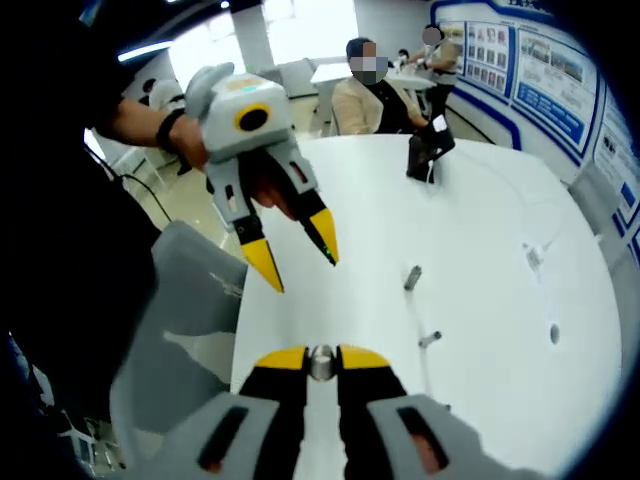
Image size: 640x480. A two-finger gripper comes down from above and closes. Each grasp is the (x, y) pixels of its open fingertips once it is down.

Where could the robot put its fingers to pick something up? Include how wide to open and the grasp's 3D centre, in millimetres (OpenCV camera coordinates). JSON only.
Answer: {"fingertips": [[401, 274], [423, 286]], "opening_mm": 37, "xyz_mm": [129, 47, 282]}

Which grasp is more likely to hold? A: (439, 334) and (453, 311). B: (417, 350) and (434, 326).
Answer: B

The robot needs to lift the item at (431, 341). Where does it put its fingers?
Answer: [[417, 349], [438, 329]]

